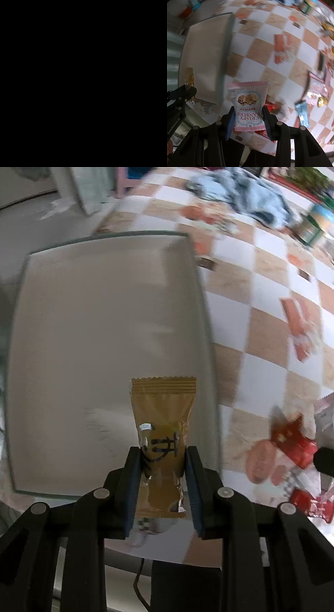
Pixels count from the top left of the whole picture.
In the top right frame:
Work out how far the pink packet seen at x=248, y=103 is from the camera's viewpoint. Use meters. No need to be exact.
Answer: 0.11
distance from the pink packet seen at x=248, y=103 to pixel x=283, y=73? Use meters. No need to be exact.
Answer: 0.14
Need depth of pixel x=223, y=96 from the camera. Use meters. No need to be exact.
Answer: 0.24
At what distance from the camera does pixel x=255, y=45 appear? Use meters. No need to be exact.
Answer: 0.22
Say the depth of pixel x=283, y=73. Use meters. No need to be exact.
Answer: 0.20
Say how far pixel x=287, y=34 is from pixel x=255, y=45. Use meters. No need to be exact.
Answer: 0.12
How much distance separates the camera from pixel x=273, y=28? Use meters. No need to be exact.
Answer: 0.21
